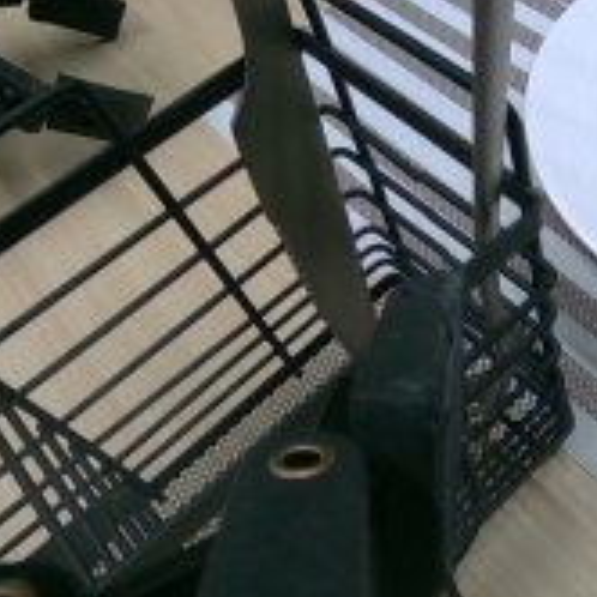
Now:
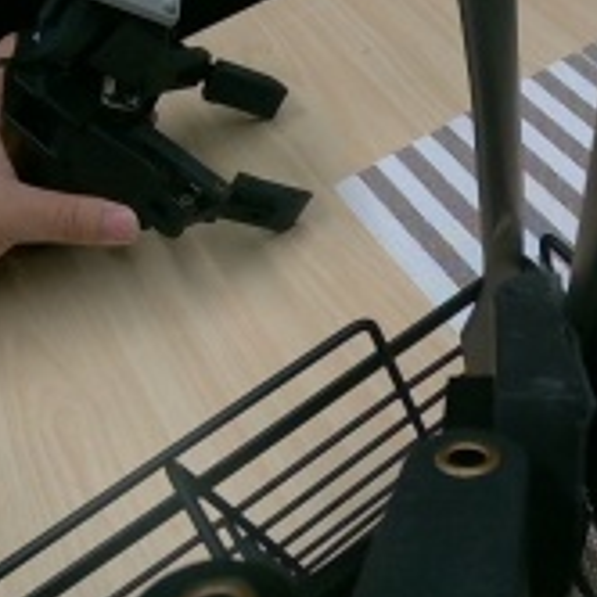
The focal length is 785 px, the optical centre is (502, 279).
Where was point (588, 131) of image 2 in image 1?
[461, 16]
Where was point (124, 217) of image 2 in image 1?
out of view
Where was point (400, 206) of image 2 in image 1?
hidden
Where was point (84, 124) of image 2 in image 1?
out of view
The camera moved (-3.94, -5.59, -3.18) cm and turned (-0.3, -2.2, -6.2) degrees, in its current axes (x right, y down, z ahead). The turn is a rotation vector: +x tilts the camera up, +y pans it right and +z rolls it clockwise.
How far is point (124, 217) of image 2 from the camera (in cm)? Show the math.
Match in image 1: out of view, so can't triangulate
Depth by eye: about 33.3 cm
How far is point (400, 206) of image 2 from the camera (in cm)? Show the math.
Match in image 1: hidden, so can't triangulate
Depth by eye: about 39.3 cm
